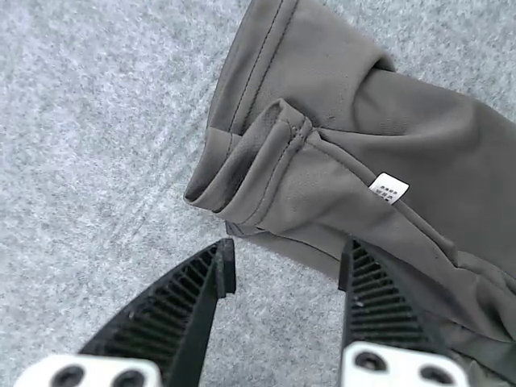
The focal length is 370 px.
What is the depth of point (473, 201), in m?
0.19
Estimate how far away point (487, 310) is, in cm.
19.6
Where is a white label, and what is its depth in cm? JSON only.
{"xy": [388, 189], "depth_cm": 17.7}
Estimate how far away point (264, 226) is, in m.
0.18
